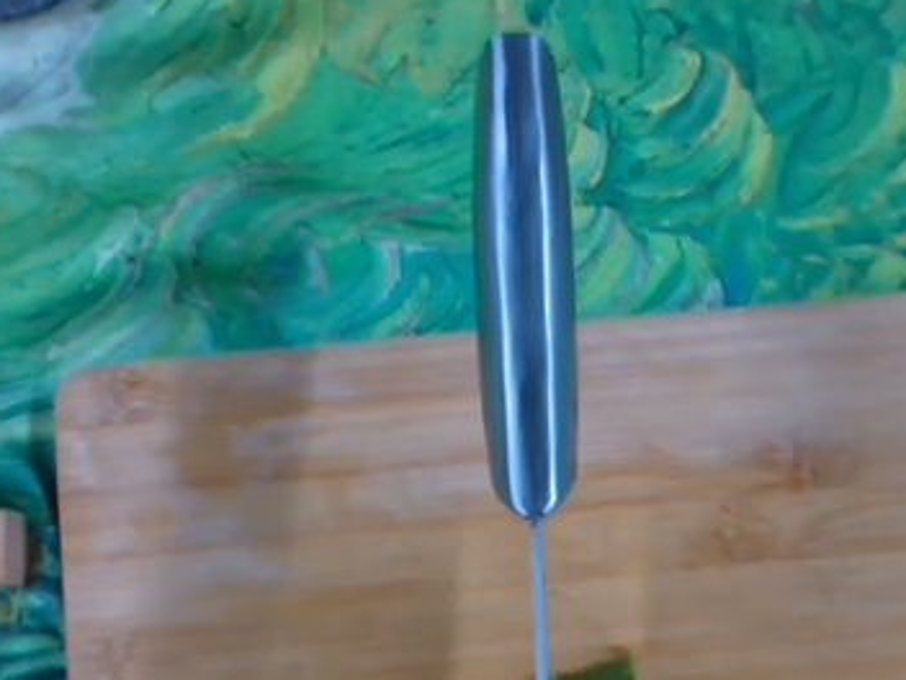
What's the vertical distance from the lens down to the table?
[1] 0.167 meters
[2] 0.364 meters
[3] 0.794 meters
[2] 0.364 meters
